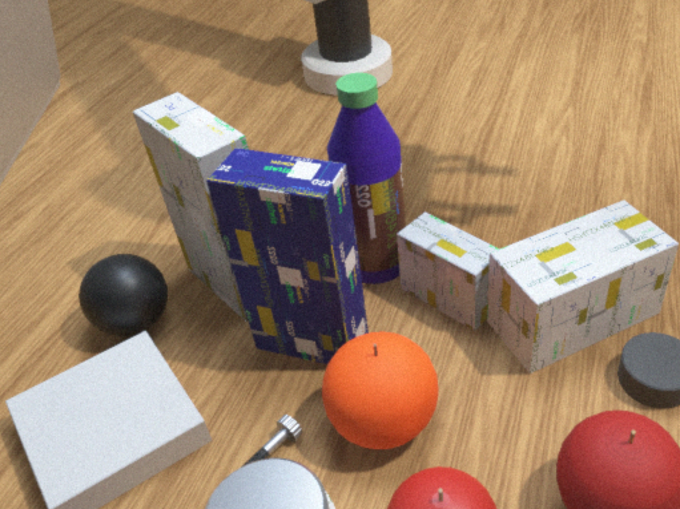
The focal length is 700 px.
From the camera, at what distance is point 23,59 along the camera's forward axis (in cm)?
83.0

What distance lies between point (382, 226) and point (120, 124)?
436 millimetres

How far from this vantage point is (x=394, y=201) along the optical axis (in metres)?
0.564

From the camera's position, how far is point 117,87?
94.1 centimetres

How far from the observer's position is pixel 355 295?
0.526 metres

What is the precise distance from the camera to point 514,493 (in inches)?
17.81

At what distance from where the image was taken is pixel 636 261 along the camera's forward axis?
1.609ft

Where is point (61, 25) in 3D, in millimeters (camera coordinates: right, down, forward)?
(-414, -344, 1107)

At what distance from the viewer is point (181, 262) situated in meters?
0.666

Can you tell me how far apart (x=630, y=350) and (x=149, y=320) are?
372 mm

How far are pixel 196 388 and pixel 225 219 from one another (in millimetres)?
147

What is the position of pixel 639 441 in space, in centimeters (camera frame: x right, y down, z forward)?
(17.2, 10.8, 38.9)

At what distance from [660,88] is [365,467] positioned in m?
0.598

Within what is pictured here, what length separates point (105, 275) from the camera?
563 mm

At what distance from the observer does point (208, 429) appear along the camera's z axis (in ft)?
1.715

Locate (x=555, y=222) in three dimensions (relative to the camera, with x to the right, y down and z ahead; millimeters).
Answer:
(204, -30, 647)
